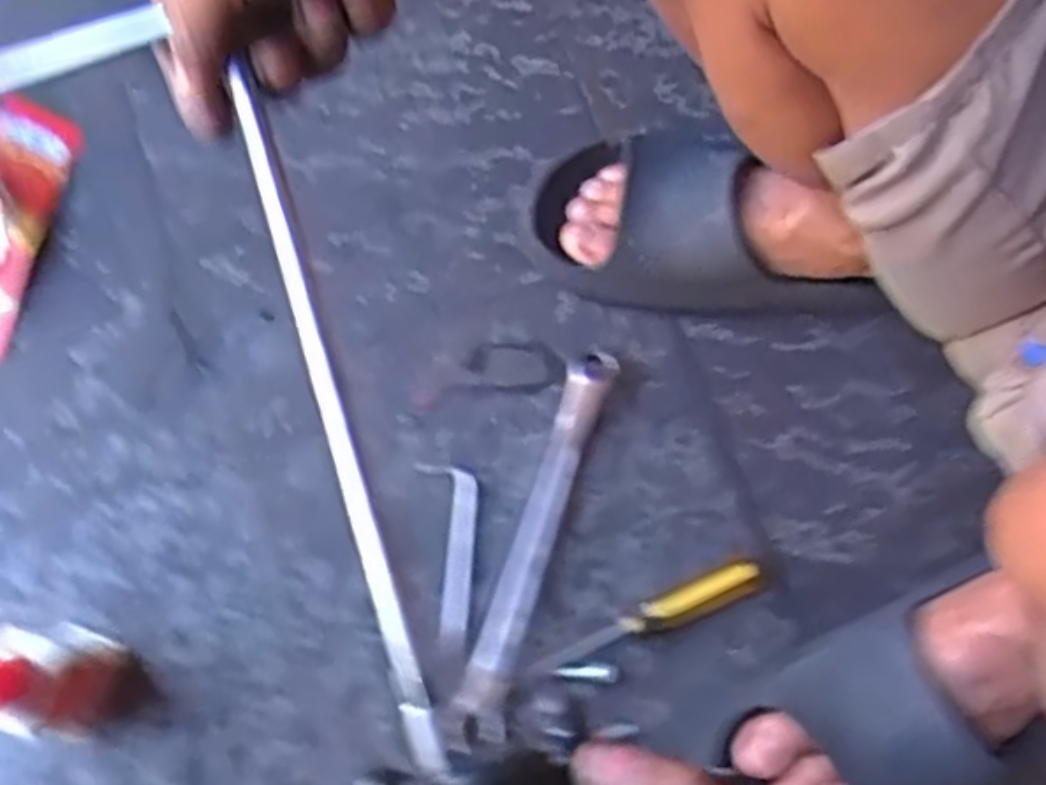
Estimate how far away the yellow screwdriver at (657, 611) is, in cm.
63.5
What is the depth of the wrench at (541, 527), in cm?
64.2
